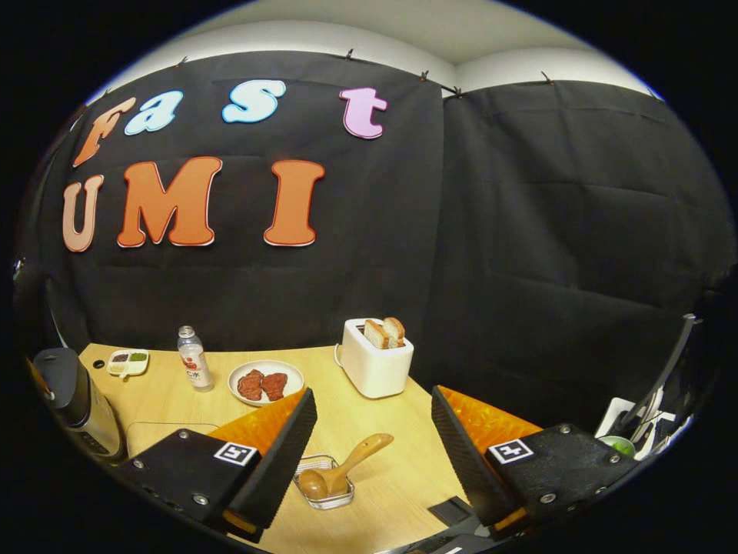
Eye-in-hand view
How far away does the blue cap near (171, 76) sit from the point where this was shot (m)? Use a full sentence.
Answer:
I can't answer that: there isn't a blue cap in the photo.
Who is nearer to the camera, pixel (364, 200) or pixel (342, 439)? Use a full sentence.
Answer:
Of the two, pixel (364, 200) and pixel (342, 439), the one nearest the camera is pixel (342, 439).
Can you estimate how far pixel (566, 266) is from pixel (333, 368) (m)? Use a full sentence.
Answer:
The Euclidean distance from pixel (333, 368) to pixel (566, 266) measures 0.791 m.
How far back from the lens is the white toaster (m)? Use a full sentence.
Answer:
The camera sees the white toaster at a depth of 0.530 m.
